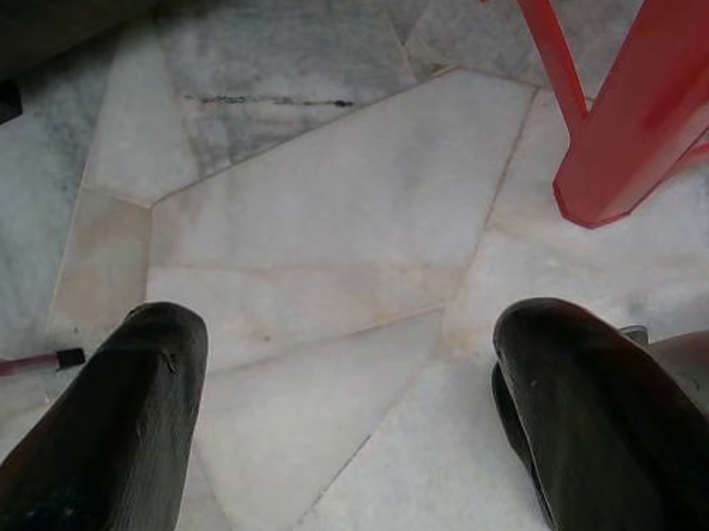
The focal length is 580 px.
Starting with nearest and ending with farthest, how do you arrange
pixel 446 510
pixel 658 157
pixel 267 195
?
pixel 658 157 → pixel 446 510 → pixel 267 195

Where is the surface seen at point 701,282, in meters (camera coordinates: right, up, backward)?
(0.356, -0.018, -0.609)

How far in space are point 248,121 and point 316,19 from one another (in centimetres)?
15.0

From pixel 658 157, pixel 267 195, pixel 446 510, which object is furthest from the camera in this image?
pixel 267 195

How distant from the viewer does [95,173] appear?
2.462 ft

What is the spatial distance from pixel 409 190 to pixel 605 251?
0.714 ft

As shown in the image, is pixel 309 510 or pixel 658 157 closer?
pixel 658 157

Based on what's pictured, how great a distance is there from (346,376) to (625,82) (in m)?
0.40

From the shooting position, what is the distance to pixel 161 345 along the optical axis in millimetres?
79

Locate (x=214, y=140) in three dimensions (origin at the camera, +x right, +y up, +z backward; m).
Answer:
(-0.176, 0.158, -0.720)

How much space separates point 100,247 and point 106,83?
22.5 cm

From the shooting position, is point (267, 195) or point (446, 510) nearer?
point (446, 510)

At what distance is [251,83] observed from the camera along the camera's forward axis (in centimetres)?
71.9

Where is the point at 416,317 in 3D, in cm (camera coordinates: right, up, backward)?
(6.9, -5.8, -64.2)

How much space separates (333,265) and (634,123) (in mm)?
346

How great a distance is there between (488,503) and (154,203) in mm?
531

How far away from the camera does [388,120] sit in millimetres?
678

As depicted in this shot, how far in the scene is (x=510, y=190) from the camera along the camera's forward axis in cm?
64.1

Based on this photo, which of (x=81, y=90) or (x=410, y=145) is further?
(x=81, y=90)

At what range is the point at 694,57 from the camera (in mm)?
333

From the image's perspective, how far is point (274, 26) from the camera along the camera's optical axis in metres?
0.72

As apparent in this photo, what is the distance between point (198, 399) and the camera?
0.10 metres

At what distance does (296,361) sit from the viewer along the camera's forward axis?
0.66m
